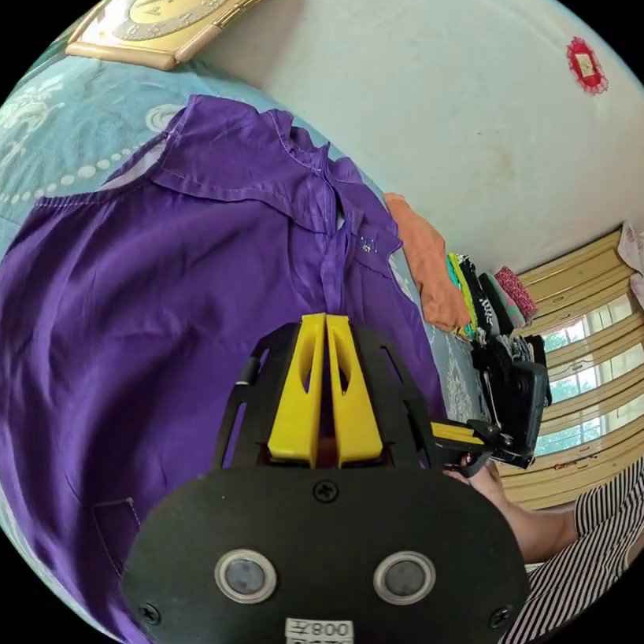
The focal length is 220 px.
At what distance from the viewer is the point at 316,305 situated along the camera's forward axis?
0.851 ft

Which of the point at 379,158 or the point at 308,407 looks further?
the point at 379,158

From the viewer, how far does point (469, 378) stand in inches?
35.34

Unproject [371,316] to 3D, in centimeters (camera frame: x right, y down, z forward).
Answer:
(8.4, -0.9, 37.4)

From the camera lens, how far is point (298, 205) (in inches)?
11.43

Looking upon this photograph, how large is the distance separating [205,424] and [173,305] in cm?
9.4

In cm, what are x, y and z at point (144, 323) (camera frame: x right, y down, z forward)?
(-12.9, 0.0, 13.0)

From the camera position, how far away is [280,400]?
0.08m

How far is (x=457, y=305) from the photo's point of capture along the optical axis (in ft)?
2.30

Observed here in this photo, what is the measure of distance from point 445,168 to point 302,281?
0.84 m

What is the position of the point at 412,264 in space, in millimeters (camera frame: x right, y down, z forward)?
(276, -176, 633)

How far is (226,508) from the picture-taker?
0.04 metres

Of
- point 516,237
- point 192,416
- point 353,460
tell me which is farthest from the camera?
point 516,237

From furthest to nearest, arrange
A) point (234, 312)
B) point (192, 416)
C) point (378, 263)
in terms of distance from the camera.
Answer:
point (378, 263) → point (234, 312) → point (192, 416)

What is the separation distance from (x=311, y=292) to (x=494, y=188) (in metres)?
1.08

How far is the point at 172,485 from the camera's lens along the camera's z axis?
10.6cm

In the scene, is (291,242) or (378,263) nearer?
(291,242)

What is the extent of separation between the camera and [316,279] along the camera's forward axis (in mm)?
285

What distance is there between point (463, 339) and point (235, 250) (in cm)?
111.2

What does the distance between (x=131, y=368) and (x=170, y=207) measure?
0.16m

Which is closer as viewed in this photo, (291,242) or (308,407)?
(308,407)

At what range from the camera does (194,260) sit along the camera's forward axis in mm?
170

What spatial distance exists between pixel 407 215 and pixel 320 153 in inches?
15.54
